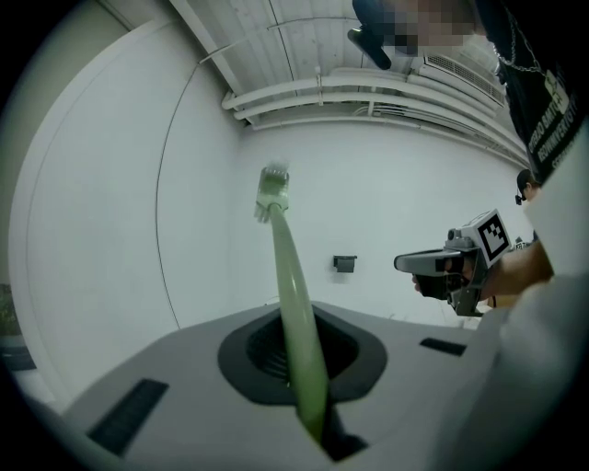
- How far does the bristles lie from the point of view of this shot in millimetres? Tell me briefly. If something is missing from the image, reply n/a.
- In camera coordinates, the bristles has a depth of 192 mm.
